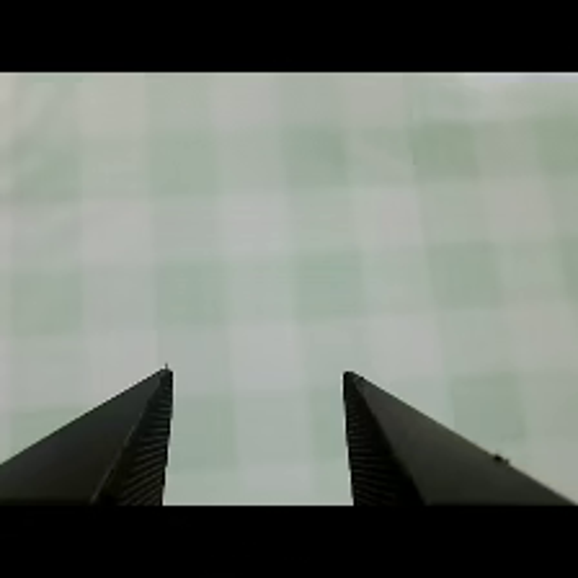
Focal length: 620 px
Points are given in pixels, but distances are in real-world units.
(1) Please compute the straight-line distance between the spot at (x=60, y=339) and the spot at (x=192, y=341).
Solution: 0.071 m
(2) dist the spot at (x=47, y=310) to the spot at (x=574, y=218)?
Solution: 0.305 m
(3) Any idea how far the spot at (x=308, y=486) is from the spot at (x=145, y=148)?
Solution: 0.211 m
